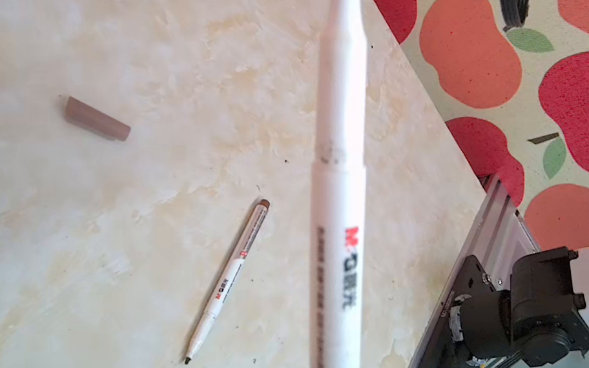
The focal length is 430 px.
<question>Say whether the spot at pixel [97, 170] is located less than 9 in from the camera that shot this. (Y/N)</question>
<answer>N.</answer>
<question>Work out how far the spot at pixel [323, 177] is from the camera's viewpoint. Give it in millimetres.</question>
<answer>78 mm.</answer>
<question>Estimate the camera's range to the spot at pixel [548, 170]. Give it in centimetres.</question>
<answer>66.9 cm.</answer>
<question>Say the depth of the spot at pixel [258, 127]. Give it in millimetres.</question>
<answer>408 mm.</answer>
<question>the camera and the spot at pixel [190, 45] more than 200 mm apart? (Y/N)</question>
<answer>Y.</answer>
